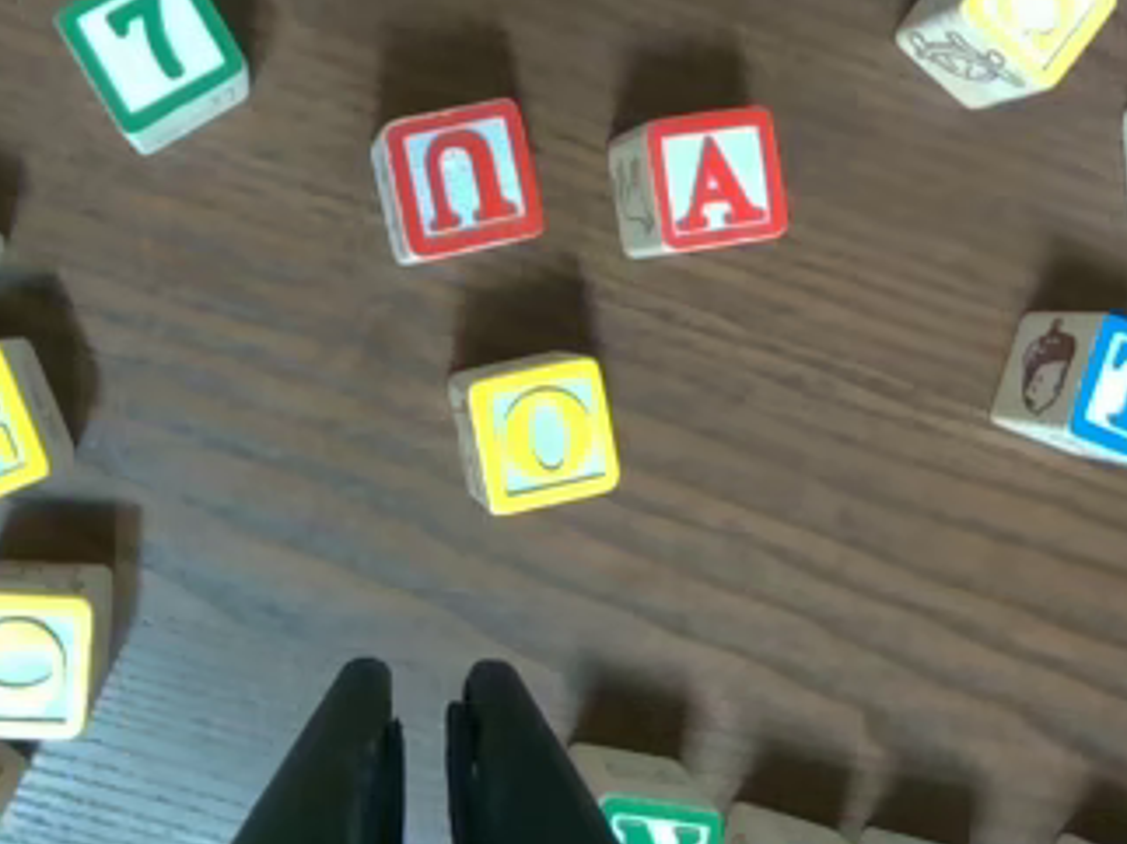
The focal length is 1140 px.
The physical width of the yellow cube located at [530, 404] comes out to 3.4 centimetres.
